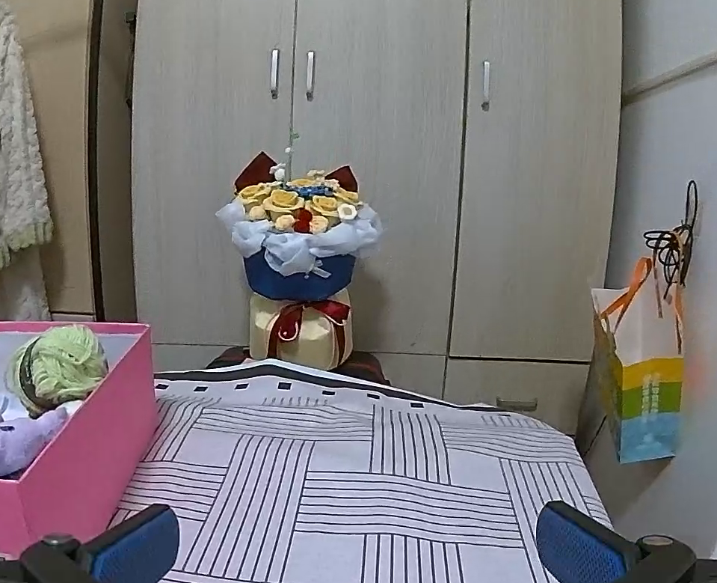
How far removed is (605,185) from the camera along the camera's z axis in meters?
1.141

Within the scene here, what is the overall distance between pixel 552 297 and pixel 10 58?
1.382 metres

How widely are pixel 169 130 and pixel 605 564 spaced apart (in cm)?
120.3

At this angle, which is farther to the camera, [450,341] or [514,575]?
[450,341]

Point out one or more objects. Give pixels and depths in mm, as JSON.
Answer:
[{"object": "pink box", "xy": [87, 454], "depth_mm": 348}, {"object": "bare bedsheet", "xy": [362, 501], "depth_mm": 440}, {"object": "paper gift bag", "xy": [639, 379], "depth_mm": 753}, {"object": "wardrobe", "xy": [378, 87], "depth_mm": 1106}, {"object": "flower bouquet", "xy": [300, 245], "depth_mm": 893}, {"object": "yarn ball", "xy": [60, 361], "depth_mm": 421}]

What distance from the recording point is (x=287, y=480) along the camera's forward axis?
18.18 inches

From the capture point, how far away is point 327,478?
0.465m

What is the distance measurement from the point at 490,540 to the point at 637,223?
2.973 ft

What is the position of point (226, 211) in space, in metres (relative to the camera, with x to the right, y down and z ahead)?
(-0.222, -0.139, 0.922)

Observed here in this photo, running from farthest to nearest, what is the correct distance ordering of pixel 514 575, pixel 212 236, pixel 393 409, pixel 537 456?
pixel 212 236
pixel 393 409
pixel 537 456
pixel 514 575

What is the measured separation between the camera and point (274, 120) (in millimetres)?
1124

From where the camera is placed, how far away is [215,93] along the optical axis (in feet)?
3.640

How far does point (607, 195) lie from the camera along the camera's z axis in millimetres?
1146

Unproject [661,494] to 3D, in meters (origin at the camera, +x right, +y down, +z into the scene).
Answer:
(0.523, 0.327, 0.805)

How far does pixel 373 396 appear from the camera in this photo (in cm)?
66.2

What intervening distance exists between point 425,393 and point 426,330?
0.150 metres

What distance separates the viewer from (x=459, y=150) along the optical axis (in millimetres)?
1135

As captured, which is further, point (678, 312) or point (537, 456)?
point (678, 312)
